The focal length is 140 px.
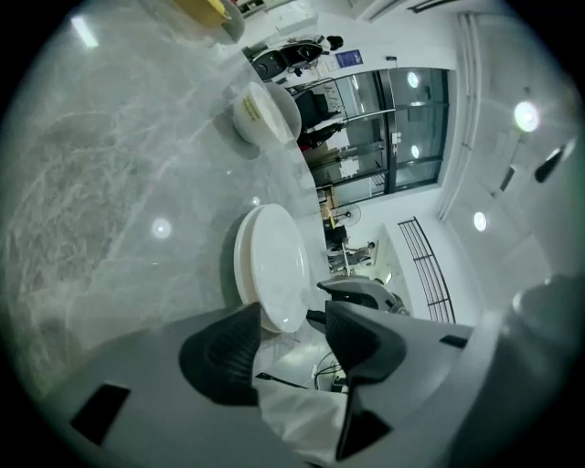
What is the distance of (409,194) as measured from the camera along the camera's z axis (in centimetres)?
337.6

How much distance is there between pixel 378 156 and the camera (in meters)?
2.88

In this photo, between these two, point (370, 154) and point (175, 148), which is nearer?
point (175, 148)

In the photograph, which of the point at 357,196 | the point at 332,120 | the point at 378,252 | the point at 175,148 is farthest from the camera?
the point at 378,252

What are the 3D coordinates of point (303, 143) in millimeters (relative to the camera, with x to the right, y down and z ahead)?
(220, -1808, 2424)

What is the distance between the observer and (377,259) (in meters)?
6.11

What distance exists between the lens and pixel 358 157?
298.7 centimetres

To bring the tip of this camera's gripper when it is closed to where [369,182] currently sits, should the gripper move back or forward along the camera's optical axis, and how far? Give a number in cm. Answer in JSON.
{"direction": "forward", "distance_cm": 342.1}

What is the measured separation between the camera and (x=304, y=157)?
309.8cm

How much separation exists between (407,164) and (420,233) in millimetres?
2334

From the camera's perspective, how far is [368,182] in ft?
11.59

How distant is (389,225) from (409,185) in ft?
5.04

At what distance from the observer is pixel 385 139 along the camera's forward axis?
250.0 centimetres

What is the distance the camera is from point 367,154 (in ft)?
9.44

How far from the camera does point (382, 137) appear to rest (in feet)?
8.13

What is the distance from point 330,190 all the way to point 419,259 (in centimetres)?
346.2

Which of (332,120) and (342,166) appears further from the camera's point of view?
(342,166)

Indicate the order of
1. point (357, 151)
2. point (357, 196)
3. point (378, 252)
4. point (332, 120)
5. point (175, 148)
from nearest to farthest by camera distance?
point (175, 148) < point (332, 120) < point (357, 151) < point (357, 196) < point (378, 252)

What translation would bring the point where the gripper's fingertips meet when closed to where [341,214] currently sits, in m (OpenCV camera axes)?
(1.487, -0.697, 3.898)

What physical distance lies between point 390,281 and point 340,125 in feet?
17.24

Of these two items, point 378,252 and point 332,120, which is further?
point 378,252

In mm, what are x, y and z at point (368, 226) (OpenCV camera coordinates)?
(2762, -339, 4582)

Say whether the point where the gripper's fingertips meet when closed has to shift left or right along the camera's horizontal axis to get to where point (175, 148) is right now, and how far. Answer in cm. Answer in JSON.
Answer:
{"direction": "left", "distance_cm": 9.6}

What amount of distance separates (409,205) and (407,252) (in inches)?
61.05

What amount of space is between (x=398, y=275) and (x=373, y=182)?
3037 millimetres

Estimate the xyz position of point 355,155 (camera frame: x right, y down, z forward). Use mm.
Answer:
(1560, -1973, 2961)

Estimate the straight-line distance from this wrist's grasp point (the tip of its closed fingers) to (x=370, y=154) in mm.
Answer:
3966
